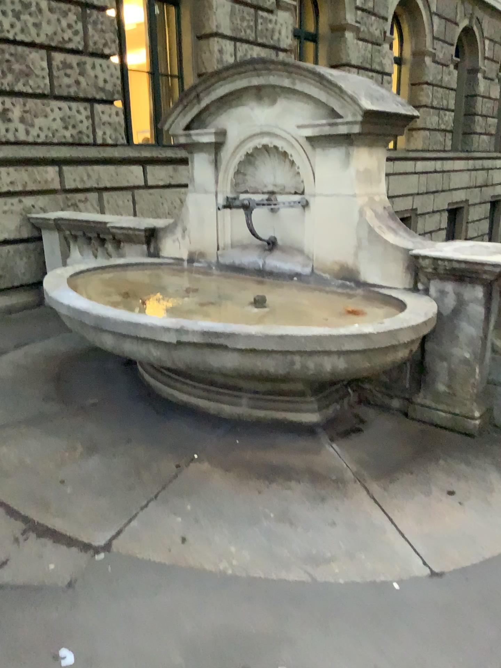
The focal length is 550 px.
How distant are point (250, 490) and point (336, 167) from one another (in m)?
2.04

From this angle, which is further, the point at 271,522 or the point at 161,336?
the point at 161,336

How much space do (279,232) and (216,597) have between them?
2.63 meters

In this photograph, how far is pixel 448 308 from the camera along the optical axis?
3.22 m

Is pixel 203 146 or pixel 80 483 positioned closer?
pixel 80 483

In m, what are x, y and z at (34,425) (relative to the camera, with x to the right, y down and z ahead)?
(-1.37, 0.63, 3.51)

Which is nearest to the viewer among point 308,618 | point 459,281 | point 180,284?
point 308,618

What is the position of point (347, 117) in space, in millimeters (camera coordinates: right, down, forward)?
(585, -1254, 3307)

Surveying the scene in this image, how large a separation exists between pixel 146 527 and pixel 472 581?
4.52 feet

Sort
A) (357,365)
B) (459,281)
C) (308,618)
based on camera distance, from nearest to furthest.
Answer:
(308,618), (357,365), (459,281)

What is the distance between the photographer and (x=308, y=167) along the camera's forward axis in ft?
12.1

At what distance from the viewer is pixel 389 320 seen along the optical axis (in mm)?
2828

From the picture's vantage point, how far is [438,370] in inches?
131

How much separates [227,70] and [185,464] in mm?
2650

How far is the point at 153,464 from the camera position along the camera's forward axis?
301cm

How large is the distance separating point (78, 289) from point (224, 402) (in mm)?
1661

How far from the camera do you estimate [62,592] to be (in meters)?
2.12

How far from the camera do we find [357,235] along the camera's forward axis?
358 cm

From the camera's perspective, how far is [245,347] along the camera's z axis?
272cm

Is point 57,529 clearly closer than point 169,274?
Yes

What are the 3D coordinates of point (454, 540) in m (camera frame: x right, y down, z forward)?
(0.88, 0.92, 2.38)

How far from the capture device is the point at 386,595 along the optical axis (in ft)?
6.82

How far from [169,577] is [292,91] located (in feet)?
9.69
